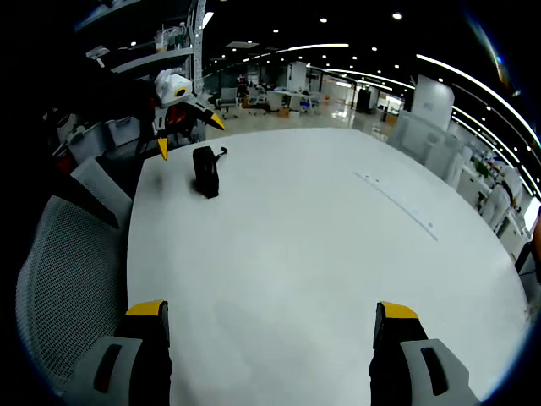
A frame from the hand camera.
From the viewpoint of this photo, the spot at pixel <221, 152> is 52 centimeters away.
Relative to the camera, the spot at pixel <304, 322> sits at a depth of 18 centimeters.
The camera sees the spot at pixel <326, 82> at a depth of 441 centimeters.
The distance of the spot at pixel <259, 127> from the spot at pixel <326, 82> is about 358 centimeters.
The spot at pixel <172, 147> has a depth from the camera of 101 centimeters.
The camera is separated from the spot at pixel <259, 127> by 304 centimeters.
